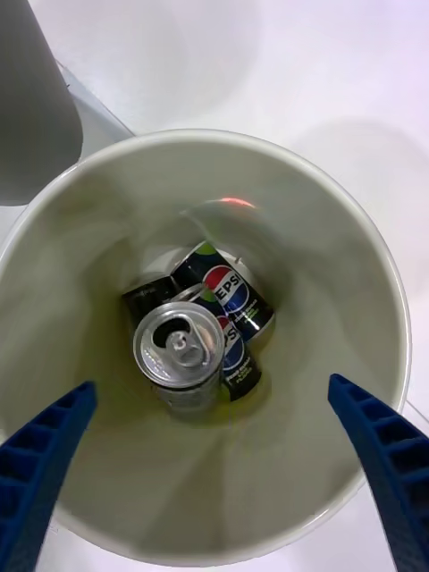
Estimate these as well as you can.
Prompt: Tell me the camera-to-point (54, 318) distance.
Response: 9 inches

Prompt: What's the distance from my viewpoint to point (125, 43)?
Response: 16 inches

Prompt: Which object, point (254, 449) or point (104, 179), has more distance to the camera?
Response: point (254, 449)

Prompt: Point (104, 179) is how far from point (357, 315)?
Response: 7 inches

